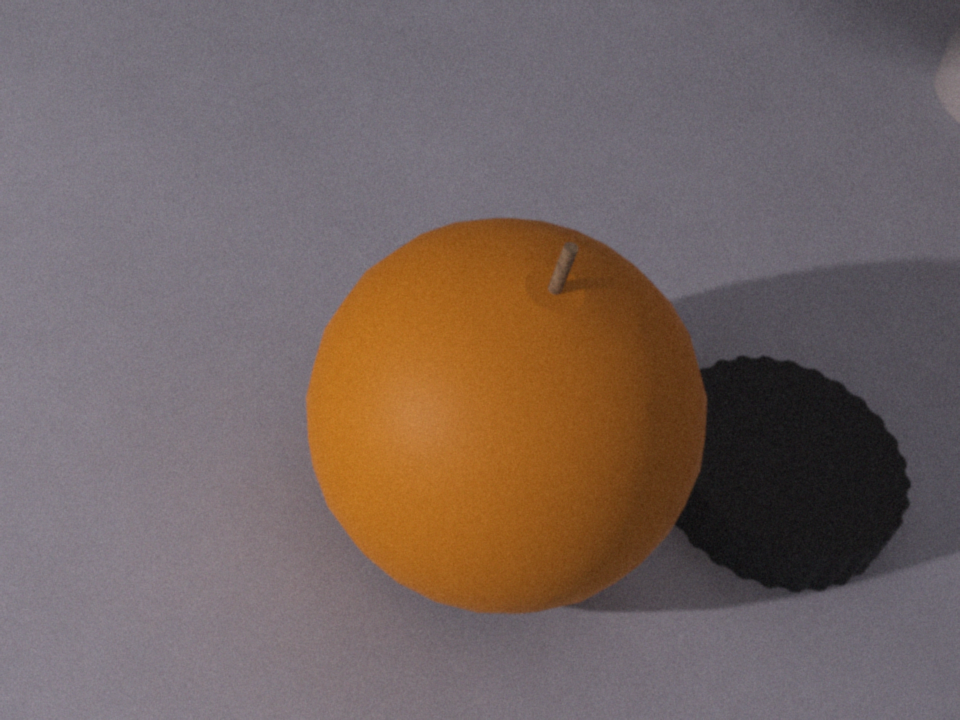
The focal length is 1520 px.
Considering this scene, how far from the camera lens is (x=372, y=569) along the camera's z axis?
294mm

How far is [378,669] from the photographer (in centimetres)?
28.0

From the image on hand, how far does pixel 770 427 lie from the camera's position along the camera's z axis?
326 millimetres

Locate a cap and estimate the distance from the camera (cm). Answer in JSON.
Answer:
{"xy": [792, 477], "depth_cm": 31.8}

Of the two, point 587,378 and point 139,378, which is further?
point 139,378

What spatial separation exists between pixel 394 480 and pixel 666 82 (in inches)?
8.12

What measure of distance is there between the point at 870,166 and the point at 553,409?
20.6cm

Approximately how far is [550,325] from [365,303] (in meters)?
0.034

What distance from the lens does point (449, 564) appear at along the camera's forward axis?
25.7 cm

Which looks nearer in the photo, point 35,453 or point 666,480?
point 666,480

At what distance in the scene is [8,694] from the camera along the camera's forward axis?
0.260 m

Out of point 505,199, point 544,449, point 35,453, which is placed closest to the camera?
point 544,449

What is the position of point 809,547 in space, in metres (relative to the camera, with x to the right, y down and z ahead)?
(0.067, 0.038, 0.306)

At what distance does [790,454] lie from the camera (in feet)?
1.057

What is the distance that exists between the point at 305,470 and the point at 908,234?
0.611 feet

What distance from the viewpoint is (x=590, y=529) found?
253 millimetres

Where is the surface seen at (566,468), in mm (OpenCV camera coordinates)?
(14, 18, 248)

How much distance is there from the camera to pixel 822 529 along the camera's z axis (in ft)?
1.018
